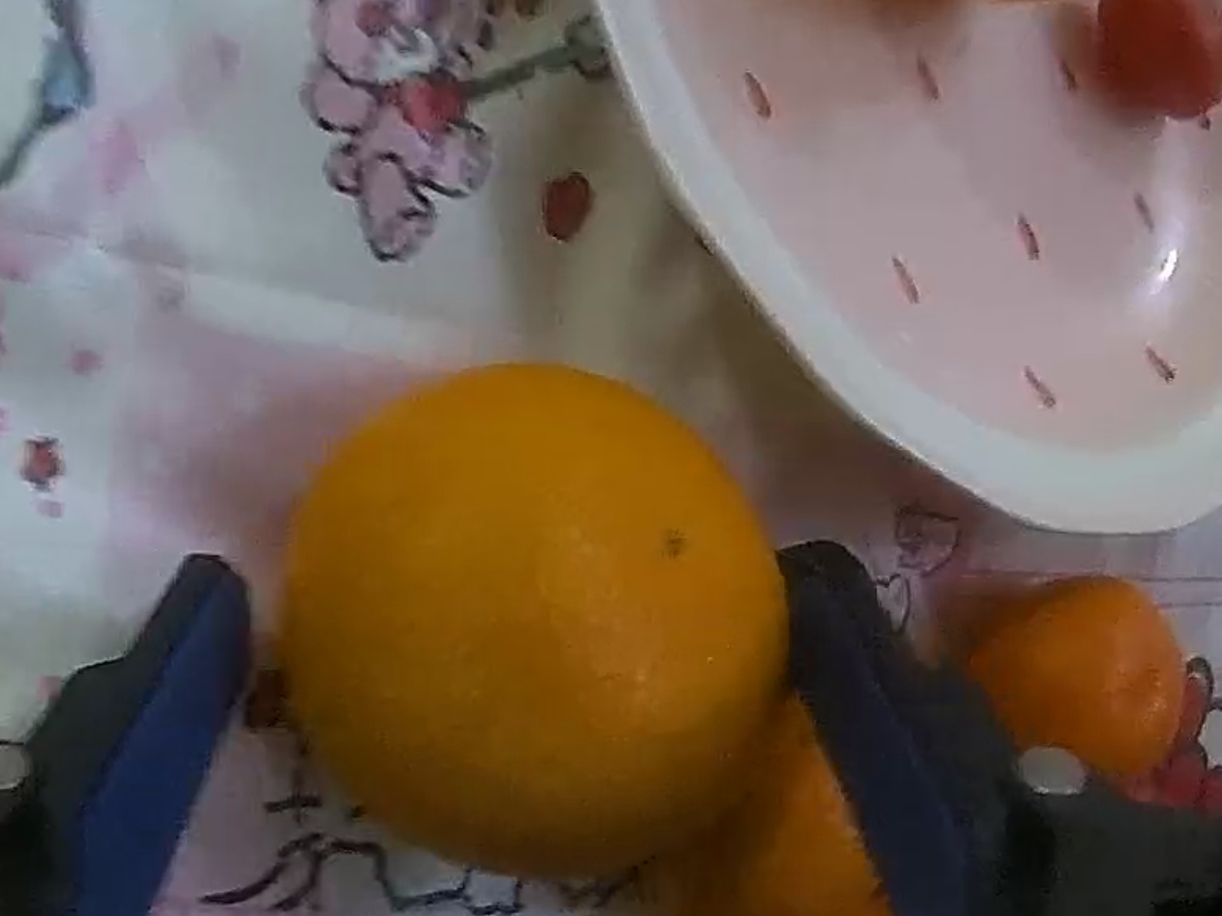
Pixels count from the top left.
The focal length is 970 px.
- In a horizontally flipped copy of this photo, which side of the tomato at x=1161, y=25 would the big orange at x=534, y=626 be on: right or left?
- right
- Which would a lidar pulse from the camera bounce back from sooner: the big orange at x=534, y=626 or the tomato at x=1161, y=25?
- the big orange
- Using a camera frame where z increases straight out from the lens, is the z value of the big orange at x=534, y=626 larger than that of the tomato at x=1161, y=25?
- no
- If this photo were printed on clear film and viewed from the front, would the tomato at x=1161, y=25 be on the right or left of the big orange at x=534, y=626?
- right
